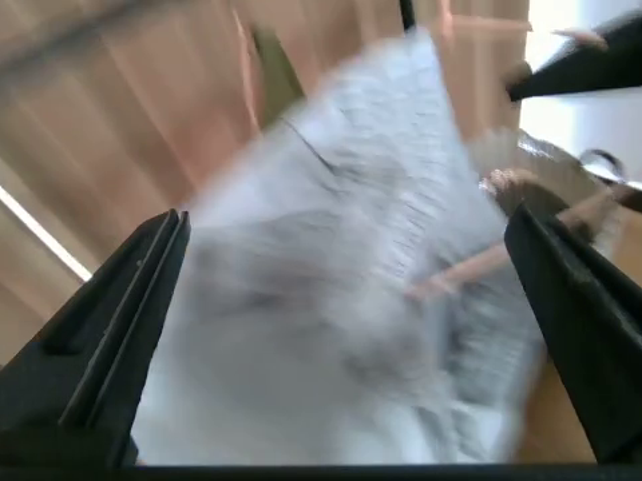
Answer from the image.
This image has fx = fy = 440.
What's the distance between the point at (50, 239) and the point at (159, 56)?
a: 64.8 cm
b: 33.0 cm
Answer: b
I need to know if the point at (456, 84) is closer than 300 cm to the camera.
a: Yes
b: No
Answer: a
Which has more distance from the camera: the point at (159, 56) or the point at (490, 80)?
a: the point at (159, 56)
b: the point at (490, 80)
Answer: b
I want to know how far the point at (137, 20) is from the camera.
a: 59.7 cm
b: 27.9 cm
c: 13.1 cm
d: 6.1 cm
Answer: a
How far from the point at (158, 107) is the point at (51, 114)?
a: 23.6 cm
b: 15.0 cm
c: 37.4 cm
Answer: b
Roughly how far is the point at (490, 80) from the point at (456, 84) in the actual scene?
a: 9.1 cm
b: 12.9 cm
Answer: b
